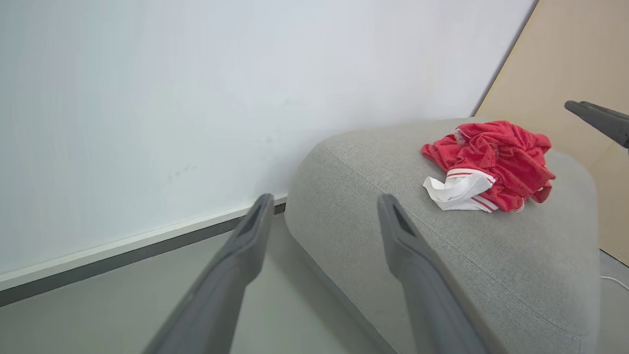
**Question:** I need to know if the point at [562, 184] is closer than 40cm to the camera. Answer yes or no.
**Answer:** No

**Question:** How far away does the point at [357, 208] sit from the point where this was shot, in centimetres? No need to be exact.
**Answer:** The depth is 44cm.

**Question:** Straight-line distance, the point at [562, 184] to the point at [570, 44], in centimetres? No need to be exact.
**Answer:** About 78cm apart.

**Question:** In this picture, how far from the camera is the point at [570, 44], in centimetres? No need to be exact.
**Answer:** Its depth is about 96cm.

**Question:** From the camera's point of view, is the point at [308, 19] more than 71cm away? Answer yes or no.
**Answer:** No

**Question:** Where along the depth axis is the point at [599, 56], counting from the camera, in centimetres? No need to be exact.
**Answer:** 91cm.

